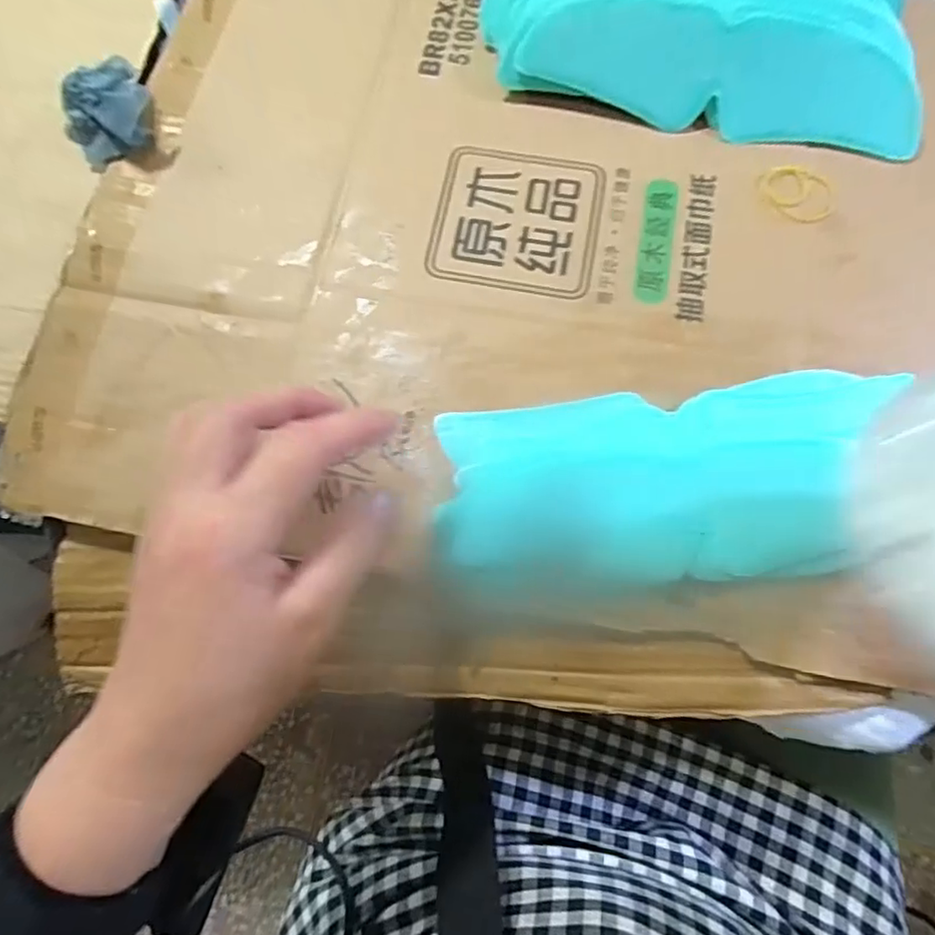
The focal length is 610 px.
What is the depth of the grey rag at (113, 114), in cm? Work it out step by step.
Edge pixels: (85, 66), (122, 160)
Actual size ≈ 5.9 cm
Size in the image = √((122 − 85)² + (160 − 66)²) = 101 px
Distance = focal length × actual size ÷ size in the image = 610 × 5.9 ÷ 101 = 35.6 cm
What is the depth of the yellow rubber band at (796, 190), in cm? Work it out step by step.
Edge pixels: (761, 193), (832, 193)
Actual size ≈ 3.9 cm
Size in the image = 832 − 761 = 71 px
Distance = focal length × actual size ÷ size in the image = 610 × 3.9 ÷ 71 = 33.5 cm
